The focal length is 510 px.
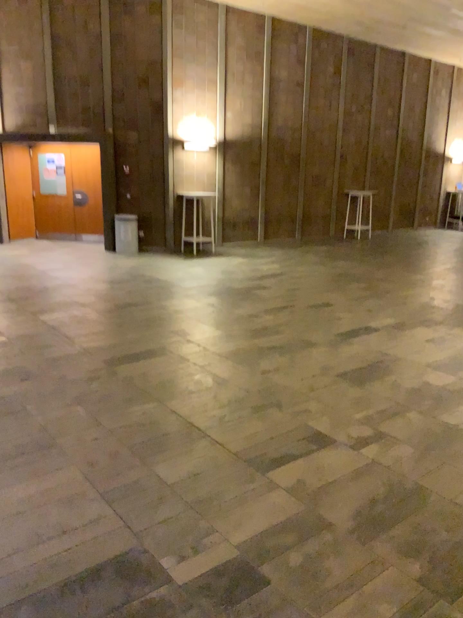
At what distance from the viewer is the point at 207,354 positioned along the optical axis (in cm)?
452

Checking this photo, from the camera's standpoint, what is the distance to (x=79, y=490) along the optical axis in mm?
2564

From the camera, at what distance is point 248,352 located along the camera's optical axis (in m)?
4.59

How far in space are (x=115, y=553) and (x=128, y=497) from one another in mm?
381

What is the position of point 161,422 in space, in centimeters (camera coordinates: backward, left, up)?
(-329, 44, -77)

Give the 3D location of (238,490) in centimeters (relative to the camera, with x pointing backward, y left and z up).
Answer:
(-259, -4, -95)

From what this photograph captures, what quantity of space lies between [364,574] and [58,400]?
2.34 m

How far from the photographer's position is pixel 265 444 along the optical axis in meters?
3.06

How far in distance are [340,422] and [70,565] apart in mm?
1885

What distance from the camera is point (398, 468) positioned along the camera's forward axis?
2.81 meters

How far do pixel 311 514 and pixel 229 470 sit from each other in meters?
0.54

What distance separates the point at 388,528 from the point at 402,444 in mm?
827

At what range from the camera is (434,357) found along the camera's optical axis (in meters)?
4.54

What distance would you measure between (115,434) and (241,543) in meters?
1.20

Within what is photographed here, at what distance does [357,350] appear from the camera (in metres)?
4.68

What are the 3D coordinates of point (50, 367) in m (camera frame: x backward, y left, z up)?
(-4.18, 1.47, -0.53)

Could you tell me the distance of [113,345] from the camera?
472 centimetres

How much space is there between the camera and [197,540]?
2.22m
